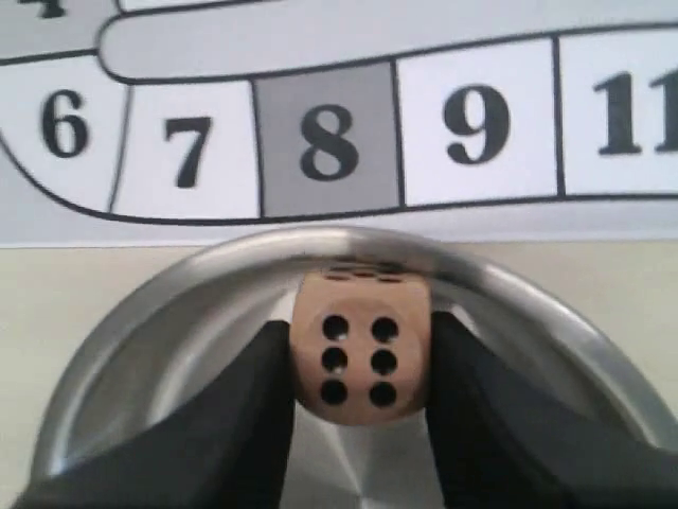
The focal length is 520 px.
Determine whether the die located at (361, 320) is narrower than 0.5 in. no
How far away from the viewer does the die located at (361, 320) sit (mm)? 108 mm
